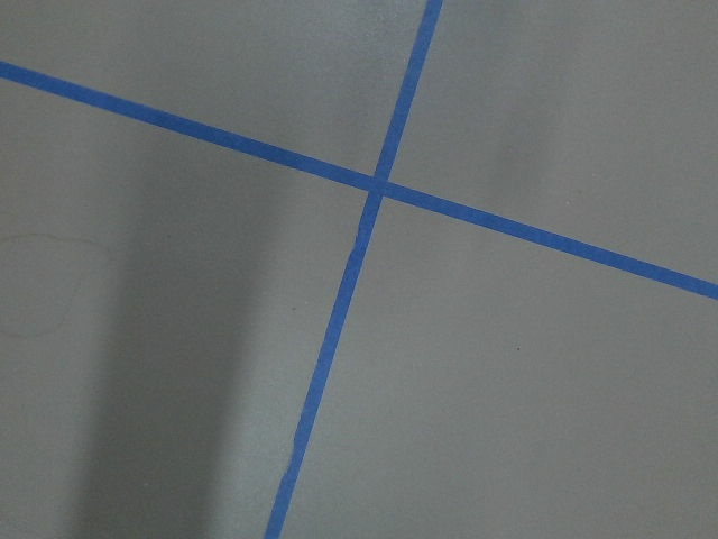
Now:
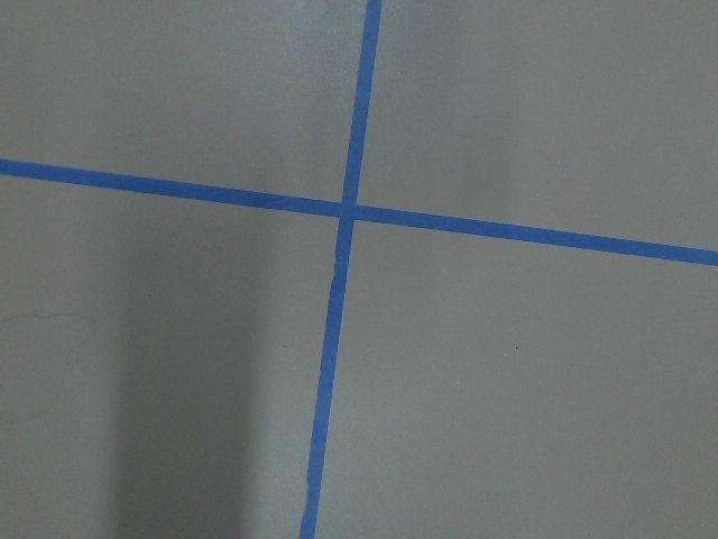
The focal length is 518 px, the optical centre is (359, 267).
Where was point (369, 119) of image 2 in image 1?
[415, 98]
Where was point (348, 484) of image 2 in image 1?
[332, 452]
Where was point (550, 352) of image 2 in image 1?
[550, 358]
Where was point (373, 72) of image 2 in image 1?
[427, 51]
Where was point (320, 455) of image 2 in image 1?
[310, 419]
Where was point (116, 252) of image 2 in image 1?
[142, 187]
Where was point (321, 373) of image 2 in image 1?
[324, 341]
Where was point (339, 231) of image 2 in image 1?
[366, 205]
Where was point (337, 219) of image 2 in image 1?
[366, 192]
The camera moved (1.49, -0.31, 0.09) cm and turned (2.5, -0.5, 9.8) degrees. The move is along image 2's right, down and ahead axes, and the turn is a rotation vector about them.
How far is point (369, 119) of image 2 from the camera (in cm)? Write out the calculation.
In image 1: (415, 98)
Lens distortion: small
Corrected for the turn = (415, 98) rotated by (-2.5, 0.5, -9.8) degrees = (391, 115)
Disparity in x = 391 - 369 = 22 px
Pixels from centre = 391 - 359 = 32 px
Depth = (focal length · move right - pixels from centre · move ahead) / disparity = (518 · 1.49 - 32 · 0.09) / 22 = (771.82 - 2.88) / 22 = 768.94 / 22 = 35.0 cm
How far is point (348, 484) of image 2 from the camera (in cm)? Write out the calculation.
In image 1: (332, 452)
Lens distortion: small
Corrected for the turn = (332, 452) rotated by (-2.5, 0.5, -9.8) degrees = (370, 479)
Disparity in x = 370 - 348 = 22 px
Pixels from centre = 370 - 359 = 11 px
Depth = (focal length · move right - pixels from centre · move ahead) / disparity = (518 · 1.49 - 11 · 0.09) / 22 = (771.82 - 0.99) / 22 = 770.83 / 22 = 35.0 cm
